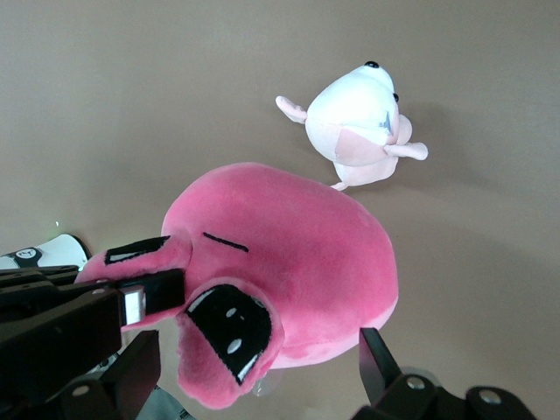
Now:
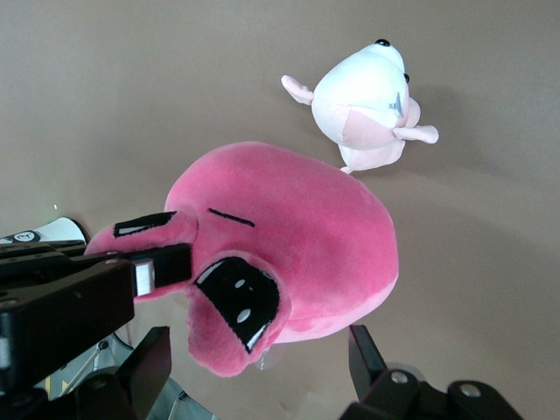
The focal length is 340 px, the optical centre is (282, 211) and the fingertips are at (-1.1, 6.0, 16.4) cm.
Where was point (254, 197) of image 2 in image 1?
[248, 221]
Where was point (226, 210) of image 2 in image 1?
[220, 234]
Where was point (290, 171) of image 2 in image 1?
[285, 193]
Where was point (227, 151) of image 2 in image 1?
[224, 173]
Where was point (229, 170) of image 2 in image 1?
[224, 193]
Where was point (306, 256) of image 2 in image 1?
[301, 282]
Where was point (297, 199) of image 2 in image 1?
[292, 223]
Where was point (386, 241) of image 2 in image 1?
[384, 264]
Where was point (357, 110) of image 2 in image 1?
[348, 129]
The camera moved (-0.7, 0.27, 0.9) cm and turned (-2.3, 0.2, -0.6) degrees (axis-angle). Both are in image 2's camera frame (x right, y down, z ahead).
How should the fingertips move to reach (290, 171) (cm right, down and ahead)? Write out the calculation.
In image 1: (285, 193)
Lens distortion: small
Without the rotation = (285, 193) rotated by (2.3, -0.2, 0.6) degrees = (284, 179)
Shift in y = 179 − 171 = 8 px, too small to triangulate
Estimated depth ≈ 19.0 cm
Right of the camera = (x − centre x) × depth / focal length = (290 − 282) × 19.0 / 340 = 0.4 cm
Down from the camera = (y − centre y) × depth / focal length = (171 − 211) × 19.0 / 340 = -2.2 cm
From the fingertips = (right, down, depth) − fingertips = (0.4, -2.2, 19.0) − (-1.1, 6.0, 16.4) = (1.5, -8.2, 2.6) cm
Between the fingers? no
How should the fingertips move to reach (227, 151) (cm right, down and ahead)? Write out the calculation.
In image 1: (224, 173)
Lens distortion: small
Without the rotation = (224, 173) rotated by (2.3, -0.2, 0.6) degrees = (223, 158)
Shift in y = 158 − 151 = 7 px, too small to triangulate
Estimated depth ≈ 19.8 cm
Right of the camera = (x − centre x) × depth / focal length = (227 − 282) × 19.8 / 340 = -3.2 cm
Down from the camera = (y − centre y) × depth / focal length = (151 − 211) × 19.8 / 340 = -3.5 cm
From the fingertips = (right, down, depth) − fingertips = (-3.2, -3.5, 19.8) − (-1.1, 6.0, 16.4) = (-2.1, -9.5, 3.4) cm
Between the fingers? no
